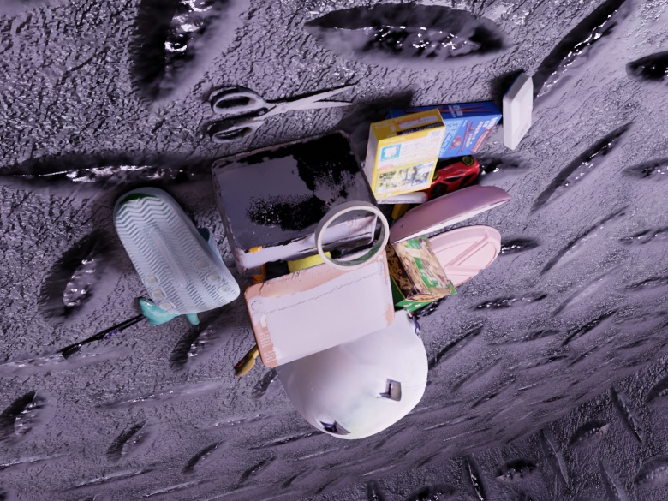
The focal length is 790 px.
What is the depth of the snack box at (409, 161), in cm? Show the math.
Edge pixels: (405, 114), (405, 194)
True size ≈ 9.9 cm
Size in the image = 194 - 114 = 80 px
Distance from the camera = focal length × true size / size in the image = 790 × 9.9 / 80 = 97.8 cm
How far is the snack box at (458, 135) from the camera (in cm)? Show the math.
Edge pixels: (385, 118), (497, 107)
True size ≈ 14.6 cm
Size in the image = √((497 - 385)² + (118 - 107)²) = 113 px
Distance from the camera = focal length × true size / size in the image = 790 × 14.6 / 113 = 102.1 cm
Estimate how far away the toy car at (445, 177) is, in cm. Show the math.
Edge pixels: (417, 191), (480, 169)
True size ≈ 9.6 cm
Size in the image = √((480 - 417)² + (191 - 169)²) = 67 px
Distance from the camera = focal length × true size / size in the image = 790 × 9.6 / 67 = 113.2 cm
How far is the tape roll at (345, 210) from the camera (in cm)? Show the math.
Edge pixels: (314, 235), (389, 235)
True size ≈ 8.5 cm
Size in the image = 389 - 314 = 75 px
Distance from the camera = focal length × true size / size in the image = 790 × 8.5 / 75 = 89.5 cm
